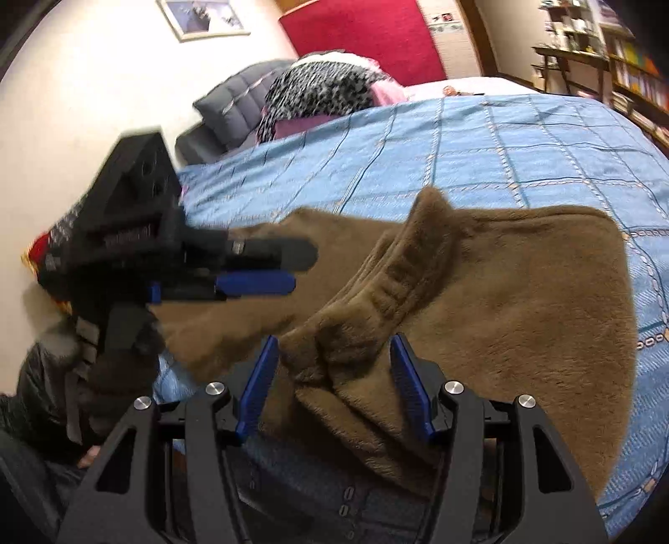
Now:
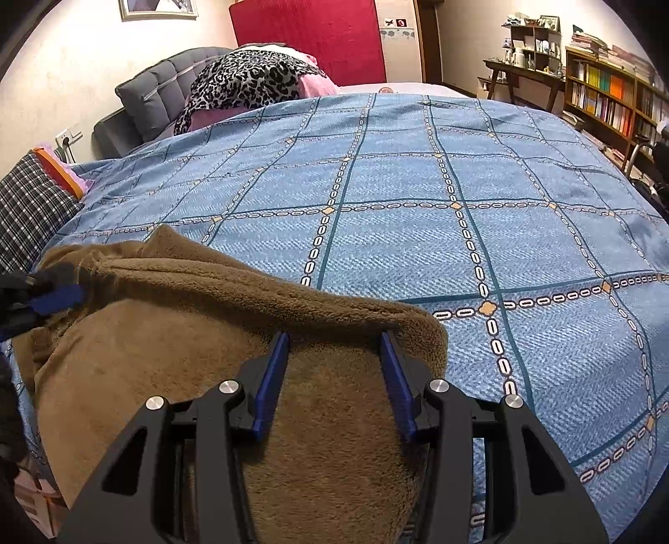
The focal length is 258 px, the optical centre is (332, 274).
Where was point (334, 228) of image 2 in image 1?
hidden
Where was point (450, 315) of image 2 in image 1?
hidden
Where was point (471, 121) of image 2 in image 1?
[523, 117]
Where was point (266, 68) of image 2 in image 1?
[338, 78]
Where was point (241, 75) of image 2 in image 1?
[316, 87]
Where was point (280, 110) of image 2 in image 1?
[364, 118]
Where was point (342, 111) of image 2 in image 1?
[418, 116]
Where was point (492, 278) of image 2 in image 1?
hidden
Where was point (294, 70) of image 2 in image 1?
[364, 78]
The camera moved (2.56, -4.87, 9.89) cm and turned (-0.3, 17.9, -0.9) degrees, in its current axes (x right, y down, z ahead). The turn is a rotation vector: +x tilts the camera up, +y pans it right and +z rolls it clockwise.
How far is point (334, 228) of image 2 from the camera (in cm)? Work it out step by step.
In image 1: hidden, so can't triangulate
Estimated depth ≈ 23.4 cm
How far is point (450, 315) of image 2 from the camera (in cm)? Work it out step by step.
In image 1: hidden, so can't triangulate
Estimated depth ≈ 15.1 cm
